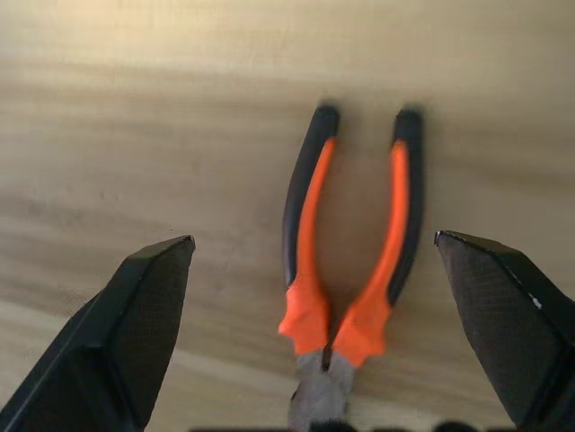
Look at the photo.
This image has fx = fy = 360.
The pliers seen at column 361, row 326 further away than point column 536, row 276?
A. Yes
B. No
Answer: A
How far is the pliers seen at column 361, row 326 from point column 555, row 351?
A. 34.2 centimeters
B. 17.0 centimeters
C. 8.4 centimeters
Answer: C
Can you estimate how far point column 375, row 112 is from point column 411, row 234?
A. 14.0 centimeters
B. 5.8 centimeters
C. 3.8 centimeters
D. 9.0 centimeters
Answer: B
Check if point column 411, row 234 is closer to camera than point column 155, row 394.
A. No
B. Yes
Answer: A
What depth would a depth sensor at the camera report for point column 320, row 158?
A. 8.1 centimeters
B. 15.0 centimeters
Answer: B
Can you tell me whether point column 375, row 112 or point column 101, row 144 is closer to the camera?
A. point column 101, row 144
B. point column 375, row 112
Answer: B
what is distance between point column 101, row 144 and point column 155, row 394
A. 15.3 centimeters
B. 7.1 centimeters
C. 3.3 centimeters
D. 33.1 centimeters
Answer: A
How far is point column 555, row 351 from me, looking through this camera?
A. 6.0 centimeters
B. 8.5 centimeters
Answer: A
